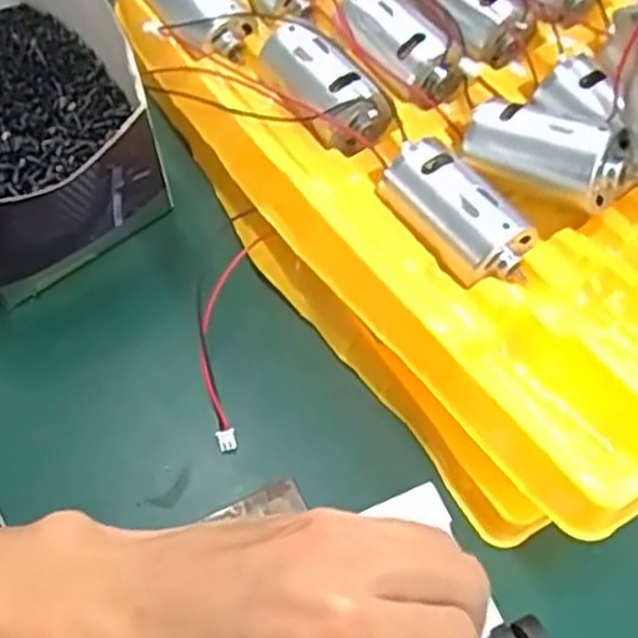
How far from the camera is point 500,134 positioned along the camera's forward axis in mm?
322

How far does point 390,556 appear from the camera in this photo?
0.736ft

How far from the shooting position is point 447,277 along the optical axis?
0.309 meters

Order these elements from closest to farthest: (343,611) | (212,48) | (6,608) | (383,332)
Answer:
(343,611) → (6,608) → (383,332) → (212,48)

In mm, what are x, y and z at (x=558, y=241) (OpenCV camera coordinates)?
(95, -31, 321)

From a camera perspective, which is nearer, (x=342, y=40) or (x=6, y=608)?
(x=6, y=608)

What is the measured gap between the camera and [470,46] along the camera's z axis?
35.5 cm

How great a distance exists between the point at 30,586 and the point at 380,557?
10.1 cm

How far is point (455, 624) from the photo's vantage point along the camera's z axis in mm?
219

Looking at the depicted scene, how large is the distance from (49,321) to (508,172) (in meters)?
0.219

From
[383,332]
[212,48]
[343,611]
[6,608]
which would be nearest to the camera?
[343,611]

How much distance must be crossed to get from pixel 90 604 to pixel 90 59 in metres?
0.254

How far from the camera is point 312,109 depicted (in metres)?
0.336

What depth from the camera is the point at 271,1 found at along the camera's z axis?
0.368m

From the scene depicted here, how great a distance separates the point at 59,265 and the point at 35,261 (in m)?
0.016

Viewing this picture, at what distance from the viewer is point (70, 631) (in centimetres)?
22.0

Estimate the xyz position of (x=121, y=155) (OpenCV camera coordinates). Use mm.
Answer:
(-79, -65, 317)

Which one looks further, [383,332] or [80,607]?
[383,332]

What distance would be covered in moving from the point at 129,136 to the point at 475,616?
214 mm

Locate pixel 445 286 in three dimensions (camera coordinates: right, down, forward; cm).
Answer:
(4.8, -1.2, 30.9)

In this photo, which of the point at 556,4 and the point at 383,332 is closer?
the point at 383,332

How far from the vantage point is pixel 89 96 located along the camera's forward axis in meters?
0.367

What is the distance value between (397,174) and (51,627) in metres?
0.203
